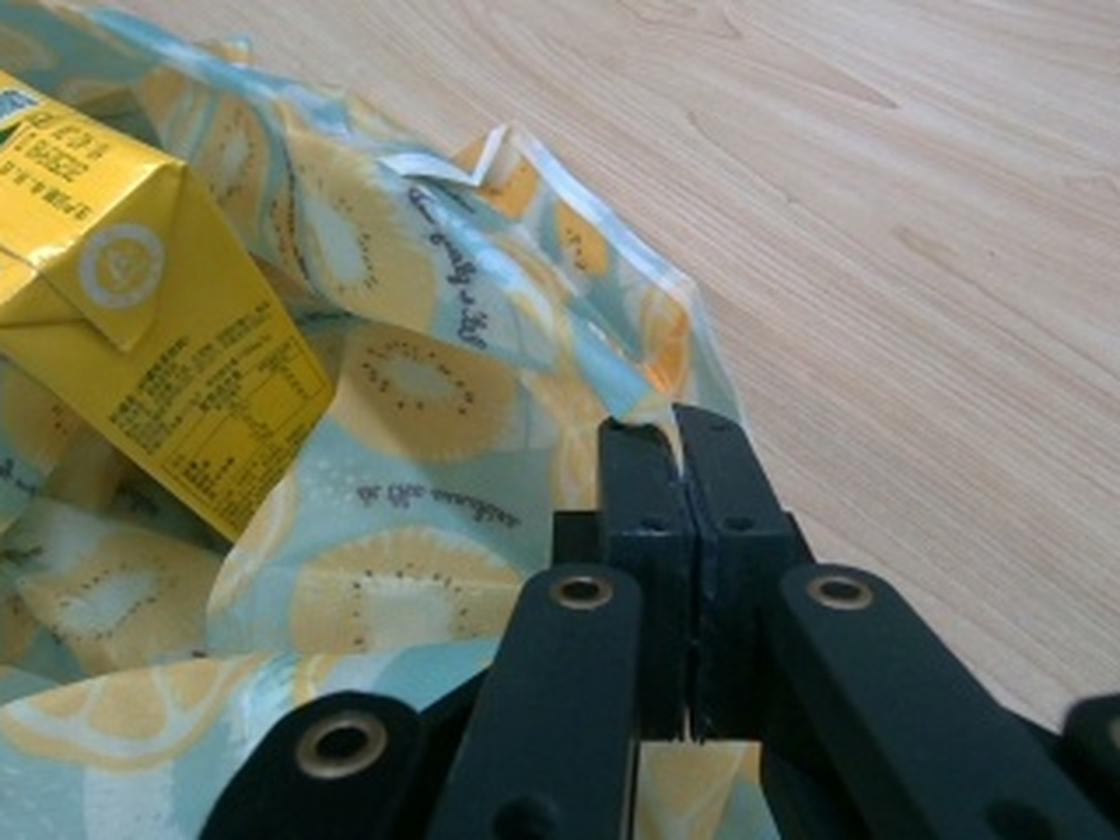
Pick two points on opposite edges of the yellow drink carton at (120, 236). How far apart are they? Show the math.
Actual size ≈ 4.1 cm
Edges: (18, 366), (179, 163)
Size in the image = sqrt((179 - 18)^2 + (366 - 163)^2) = 259 px
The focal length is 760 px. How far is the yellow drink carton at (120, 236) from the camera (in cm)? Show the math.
Distance = focal length * actual size / size in the image = 760 * 4.1 / 259 = 12.0 cm
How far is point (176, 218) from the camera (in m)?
0.127
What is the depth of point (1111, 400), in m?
0.205
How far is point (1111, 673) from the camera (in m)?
0.170
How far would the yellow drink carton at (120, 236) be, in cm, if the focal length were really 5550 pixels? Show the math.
Distance = focal length * actual size / size in the image = 5550 * 4.1 / 259 = 87.9 cm
